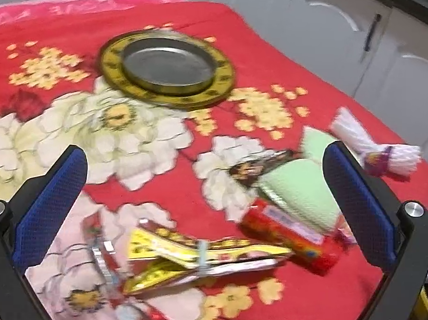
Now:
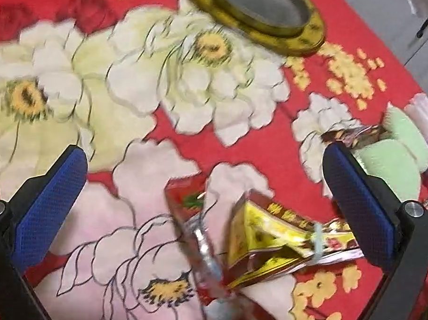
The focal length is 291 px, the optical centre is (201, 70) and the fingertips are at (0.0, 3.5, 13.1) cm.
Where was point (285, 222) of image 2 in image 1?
[174, 242]
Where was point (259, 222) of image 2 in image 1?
[147, 242]
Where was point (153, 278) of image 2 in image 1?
[73, 289]
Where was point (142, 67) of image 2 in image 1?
[61, 140]
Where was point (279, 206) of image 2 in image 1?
[167, 230]
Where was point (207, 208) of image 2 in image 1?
[113, 237]
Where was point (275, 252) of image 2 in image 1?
[155, 263]
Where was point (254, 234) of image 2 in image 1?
[133, 250]
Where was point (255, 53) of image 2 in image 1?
[159, 114]
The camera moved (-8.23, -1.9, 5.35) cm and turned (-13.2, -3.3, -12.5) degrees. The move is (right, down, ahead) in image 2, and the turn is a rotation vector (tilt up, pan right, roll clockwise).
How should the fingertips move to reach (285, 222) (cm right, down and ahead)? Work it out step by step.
Match in image 1: (174, 242)
Lens distortion: too large to triangulate
Depth: about 14.9 cm
Right of the camera: about 4.9 cm
Down from the camera: about 9.0 cm
From the fingertips = (right, down, depth) - fingertips = (4.9, 9.0, 14.9) - (0.0, 3.5, 13.1) = (4.9, 5.5, 1.8) cm
Between the fingers? no
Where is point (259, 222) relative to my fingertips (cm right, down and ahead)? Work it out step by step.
Match in image 1: (147, 242)
Lens distortion: too large to triangulate
Depth: about 14.3 cm
Right of the camera: about 3.2 cm
Down from the camera: about 8.4 cm
From the fingertips = (right, down, depth) - fingertips = (3.2, 8.4, 14.3) - (0.0, 3.5, 13.1) = (3.2, 4.9, 1.2) cm
Between the fingers? no
